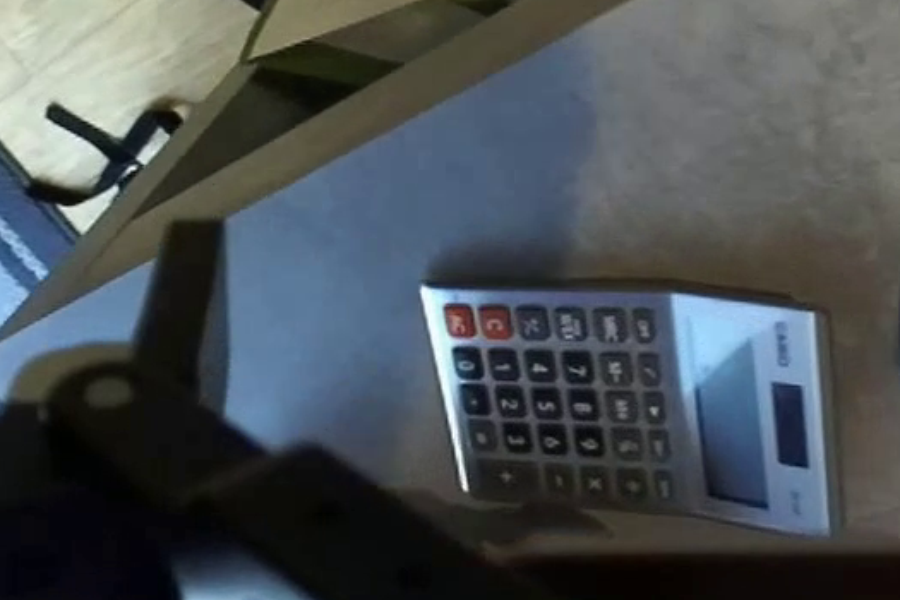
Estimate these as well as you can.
Operator: Estimate how far from the lens the calculator is. I need it in centimeters.
Robot: 45.9 centimetres
